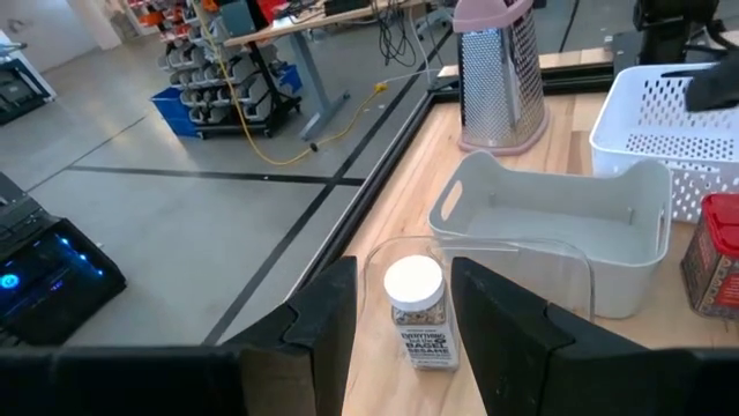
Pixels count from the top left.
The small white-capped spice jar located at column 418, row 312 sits 11.2 inches from the camera.
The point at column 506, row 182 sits 18.4 inches from the camera.
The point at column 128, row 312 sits 74.5 inches from the camera.
